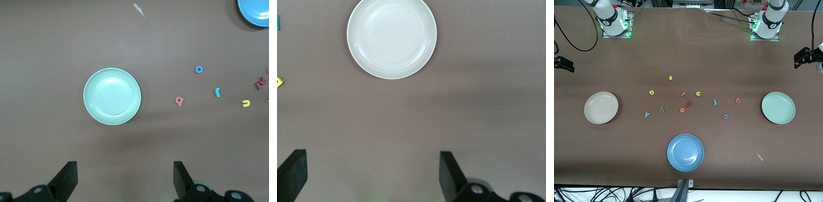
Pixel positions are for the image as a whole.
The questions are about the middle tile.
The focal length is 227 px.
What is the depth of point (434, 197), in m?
0.640
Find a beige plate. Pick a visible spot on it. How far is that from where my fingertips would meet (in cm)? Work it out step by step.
Where the fingertips would meet: pixel (375, 156), depth ≈ 16.4 cm
Beige plate: pixel (391, 33), depth ≈ 51.8 cm
Forward = object depth - fingertip depth = 51.8 - 16.4 = 35.4 cm
Right of the fingertips ≈ 1.5 cm
Down from the fingertips ≈ -15.1 cm
Total distance = √(forward² + right² + down²) = √(35.4² + 1.5² + (-15.1)²) = 38.5 cm
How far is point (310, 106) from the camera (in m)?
0.569
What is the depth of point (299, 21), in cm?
51.5
